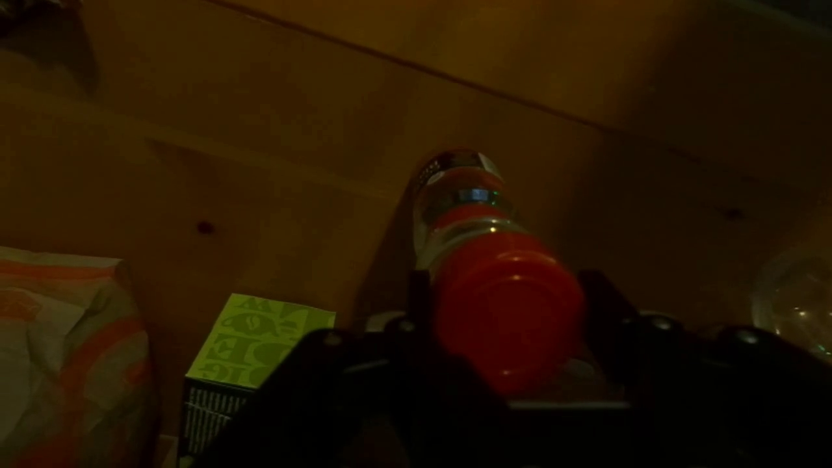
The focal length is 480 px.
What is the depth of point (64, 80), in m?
0.251
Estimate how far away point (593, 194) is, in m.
0.293
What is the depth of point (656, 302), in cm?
32.8
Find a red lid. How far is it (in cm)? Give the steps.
Pixel: (509, 296)
Edges: (452, 253), (559, 364)
Span in pixels = √((559 - 452)² + (364 - 253)²) = 154 px
True span ≈ 5.1 cm
Depth = focal length · true span / span in pixels = 480 · 5.1 / 154 = 15.9 cm
